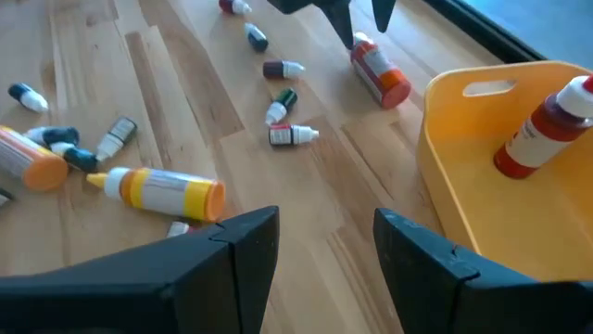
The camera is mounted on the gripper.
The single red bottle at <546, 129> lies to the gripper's right.
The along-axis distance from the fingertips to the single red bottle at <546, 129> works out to 5.1 inches.
